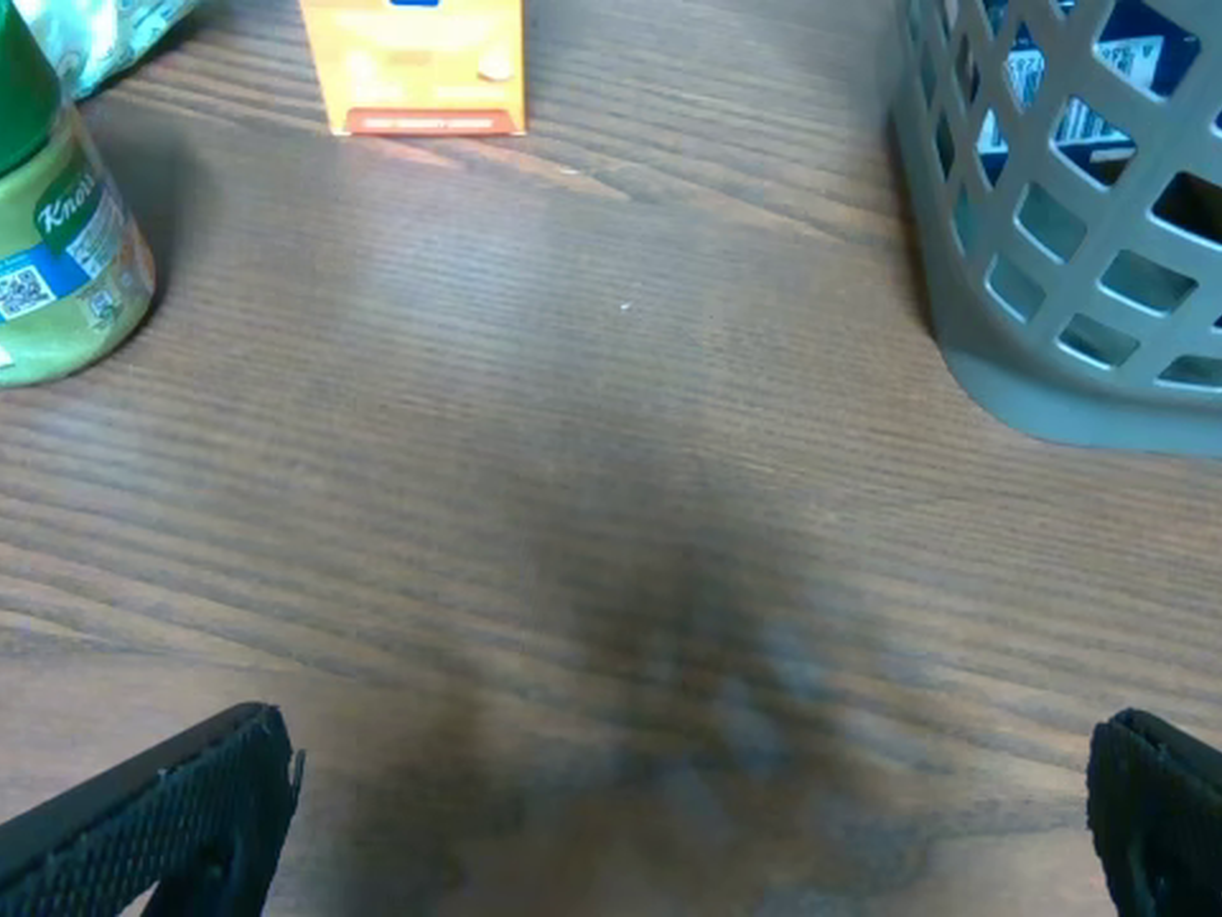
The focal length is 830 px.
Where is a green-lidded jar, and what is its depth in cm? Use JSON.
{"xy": [11, 271], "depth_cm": 19.1}
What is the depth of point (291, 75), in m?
0.302
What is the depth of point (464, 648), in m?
0.197
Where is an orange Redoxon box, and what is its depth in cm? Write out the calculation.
Location: (418, 59)
Edge pixels: (316, 67), (523, 67)
Apparent span = 523 - 316 = 207 px
Real span ~ 6.6 cm
Depth = focal length * real span / apparent span = 830 * 6.6 / 207 = 26.5 cm
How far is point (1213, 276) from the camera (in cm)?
20.0
